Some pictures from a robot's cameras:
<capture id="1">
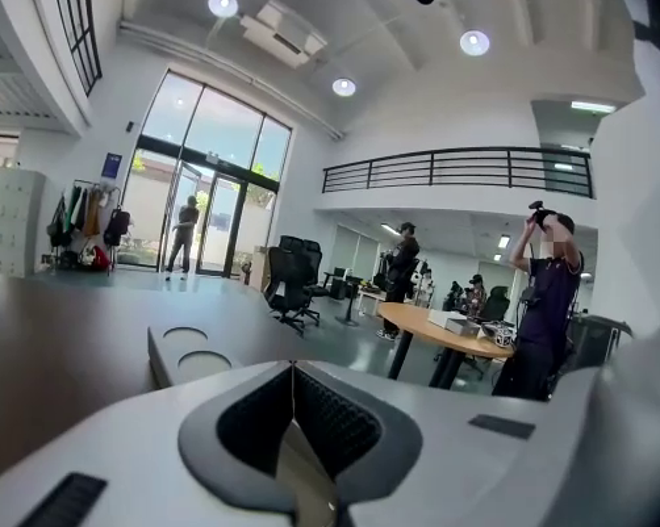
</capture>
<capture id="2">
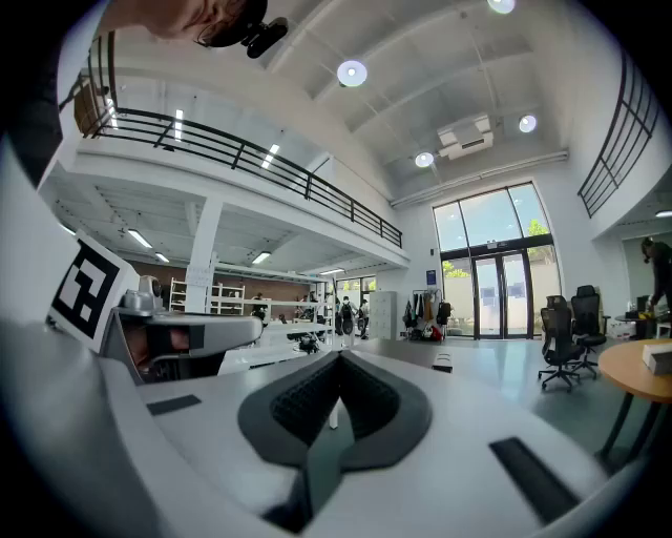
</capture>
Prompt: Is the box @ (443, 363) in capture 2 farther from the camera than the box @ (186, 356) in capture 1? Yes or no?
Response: Yes.

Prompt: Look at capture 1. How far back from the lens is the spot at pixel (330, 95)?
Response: 521 cm.

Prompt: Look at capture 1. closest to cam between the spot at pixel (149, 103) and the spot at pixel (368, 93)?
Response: The spot at pixel (149, 103).

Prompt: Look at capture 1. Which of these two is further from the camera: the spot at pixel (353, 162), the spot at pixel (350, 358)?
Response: The spot at pixel (353, 162).

